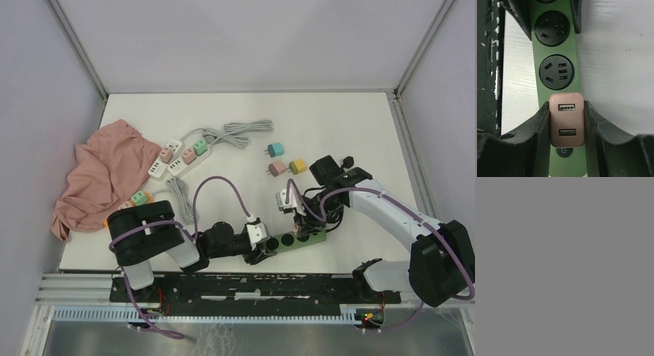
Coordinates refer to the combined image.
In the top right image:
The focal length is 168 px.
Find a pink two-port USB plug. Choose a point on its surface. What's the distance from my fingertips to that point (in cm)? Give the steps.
Where the fingertips would meet: pixel (567, 103), depth ≈ 15.0 cm
Pink two-port USB plug: pixel (567, 119), depth ≈ 12.4 cm
Ahead = object depth - fingertip depth = 12.4 - 15.0 = -2.6 cm
Right of the fingertips ≈ 0.0 cm
Down from the fingertips ≈ 0.9 cm
Distance = √(ahead² + right² + down²) = √((-2.6)² + 0.0² + 0.9²) = 2.8 cm
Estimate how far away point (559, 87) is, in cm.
17.7
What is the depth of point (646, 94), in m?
0.21
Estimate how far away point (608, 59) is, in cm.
20.7
